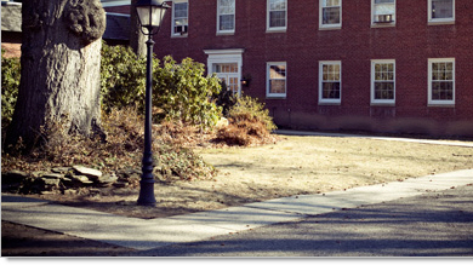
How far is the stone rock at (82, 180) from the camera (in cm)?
999.2
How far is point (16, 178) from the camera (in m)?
10.016
